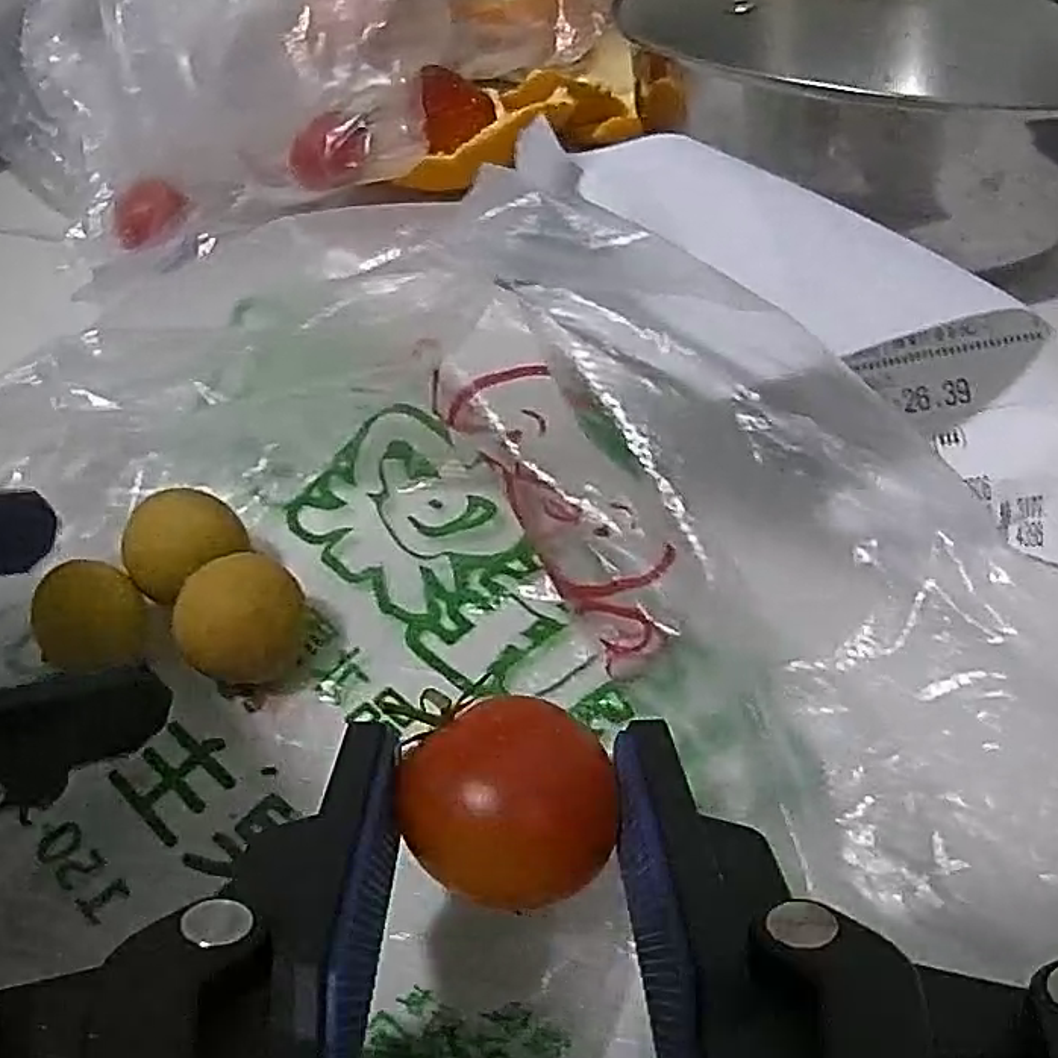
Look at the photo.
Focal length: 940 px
The width across the tomato @ (513, 793) works out to 0.03 m.
From the viewpoint of this photo, the tomato @ (513, 793) is 0.11 m away.
